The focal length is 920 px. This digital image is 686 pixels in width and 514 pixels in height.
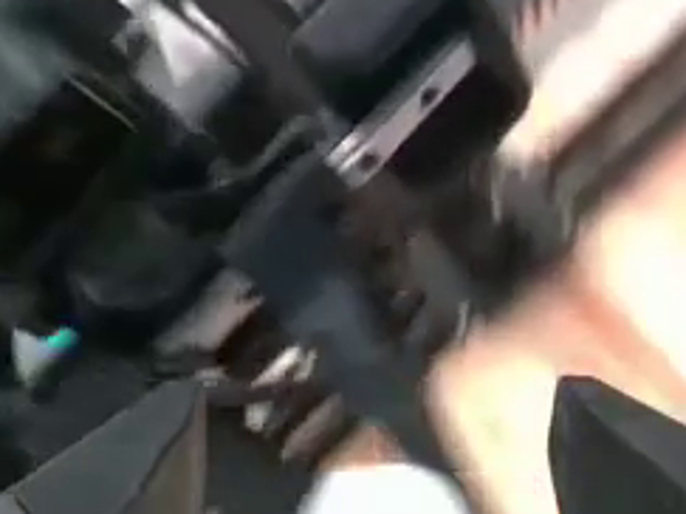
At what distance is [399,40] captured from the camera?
0.681 feet

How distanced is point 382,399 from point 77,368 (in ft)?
0.23

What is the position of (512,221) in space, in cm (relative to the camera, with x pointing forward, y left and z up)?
(72.0, -13.0, 2.7)

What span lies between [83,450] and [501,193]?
67.5 centimetres

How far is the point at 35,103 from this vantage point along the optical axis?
0.17 m

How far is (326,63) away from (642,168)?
0.55 metres

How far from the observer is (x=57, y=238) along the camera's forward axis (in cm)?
19.7

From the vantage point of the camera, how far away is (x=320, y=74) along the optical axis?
0.21 meters

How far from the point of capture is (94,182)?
0.637 feet

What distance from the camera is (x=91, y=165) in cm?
19.0

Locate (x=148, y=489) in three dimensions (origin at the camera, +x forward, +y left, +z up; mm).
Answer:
(78, 17, -20)

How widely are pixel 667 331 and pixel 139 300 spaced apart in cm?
47.4

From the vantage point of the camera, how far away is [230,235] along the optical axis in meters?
0.21

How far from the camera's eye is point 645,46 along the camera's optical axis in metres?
0.78

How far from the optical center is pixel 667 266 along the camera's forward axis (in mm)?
635

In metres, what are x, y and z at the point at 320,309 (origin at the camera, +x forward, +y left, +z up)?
(0.196, 0.005, -0.011)

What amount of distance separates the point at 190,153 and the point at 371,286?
0.167 ft
